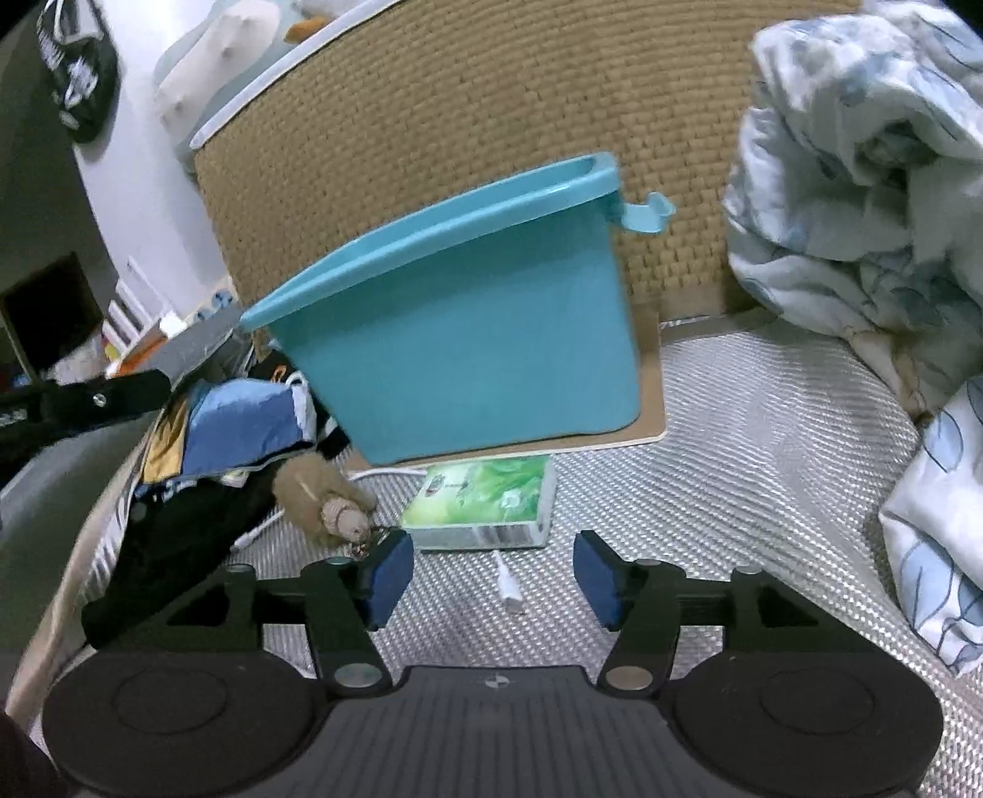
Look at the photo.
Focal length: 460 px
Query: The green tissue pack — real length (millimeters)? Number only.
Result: 79
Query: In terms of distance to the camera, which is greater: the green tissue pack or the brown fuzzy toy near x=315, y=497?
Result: brown fuzzy toy
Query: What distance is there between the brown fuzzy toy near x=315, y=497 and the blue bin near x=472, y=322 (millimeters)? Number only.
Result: 145
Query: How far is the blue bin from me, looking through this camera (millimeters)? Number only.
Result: 249
